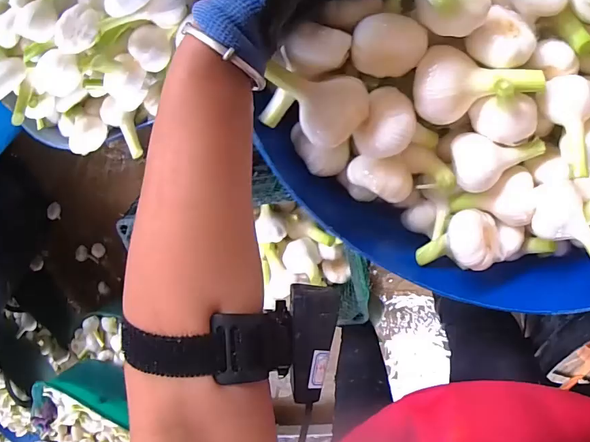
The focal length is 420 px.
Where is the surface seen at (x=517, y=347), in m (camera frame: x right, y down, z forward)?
(0.269, 0.157, 0.444)

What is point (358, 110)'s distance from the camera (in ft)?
0.957

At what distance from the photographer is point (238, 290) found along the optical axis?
217mm

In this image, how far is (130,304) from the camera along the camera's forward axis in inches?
8.21

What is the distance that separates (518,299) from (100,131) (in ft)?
1.834

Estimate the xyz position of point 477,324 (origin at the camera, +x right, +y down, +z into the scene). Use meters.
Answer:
(0.250, 0.144, 0.525)

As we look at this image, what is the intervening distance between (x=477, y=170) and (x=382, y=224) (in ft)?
0.372

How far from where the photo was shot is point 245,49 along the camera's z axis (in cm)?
21.6

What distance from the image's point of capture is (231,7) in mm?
205

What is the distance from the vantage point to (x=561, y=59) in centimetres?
27.2

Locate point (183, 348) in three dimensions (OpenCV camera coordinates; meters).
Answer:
(-0.059, 0.060, 0.198)

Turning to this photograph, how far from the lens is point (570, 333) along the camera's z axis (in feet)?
1.510

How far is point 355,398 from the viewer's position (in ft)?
2.270

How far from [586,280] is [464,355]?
0.209 meters

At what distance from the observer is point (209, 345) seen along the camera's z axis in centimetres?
20.1
